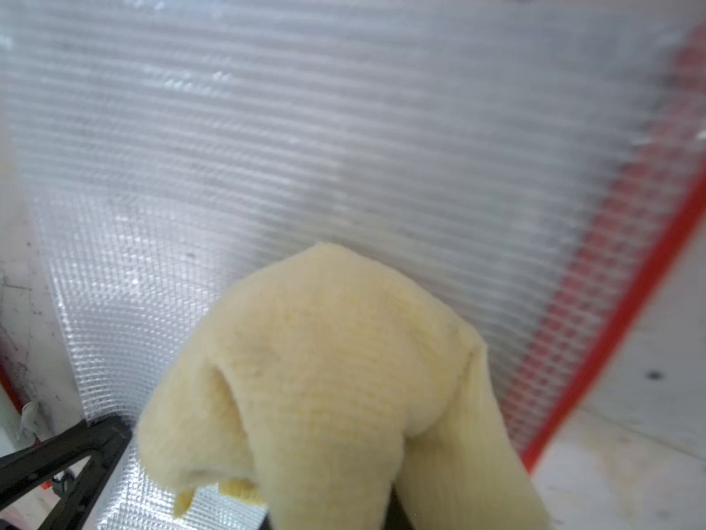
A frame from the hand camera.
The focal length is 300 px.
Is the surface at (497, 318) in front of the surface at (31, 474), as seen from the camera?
Yep.
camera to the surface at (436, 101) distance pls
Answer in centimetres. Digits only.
6.7
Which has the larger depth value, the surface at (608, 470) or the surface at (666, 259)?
surface at (608, 470)
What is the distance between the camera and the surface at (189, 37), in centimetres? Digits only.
7.2
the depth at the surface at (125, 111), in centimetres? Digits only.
8.2
